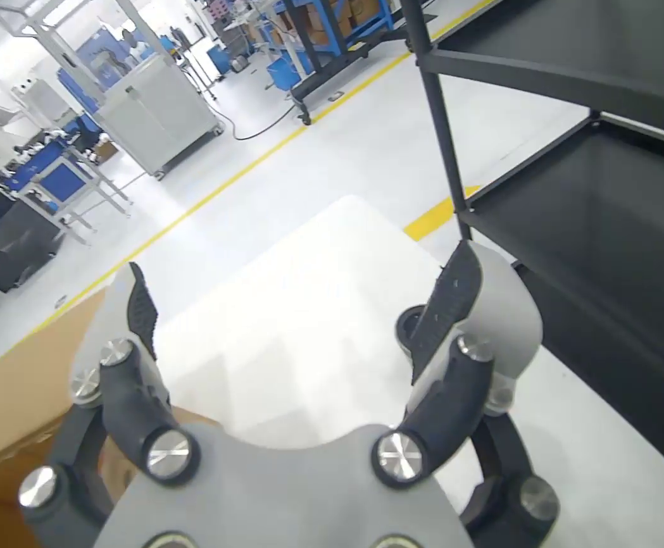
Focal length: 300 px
real distance the spot at x=366, y=437 to the spot at x=10, y=81 (metres): 6.64
distance from camera to the spot at x=215, y=252 (metres): 1.76
the spot at x=444, y=5 distance to camera (metres): 2.32
the spot at x=10, y=81 depth (metres): 3.50
the spot at x=157, y=341 vs the spot at x=382, y=59 nearer: spot at x=157, y=341
the spot at x=604, y=324/the spot at x=366, y=437 farther from lens: spot at x=604, y=324
spatial distance the spot at x=382, y=59 to the spot at x=157, y=341 (metres): 2.62
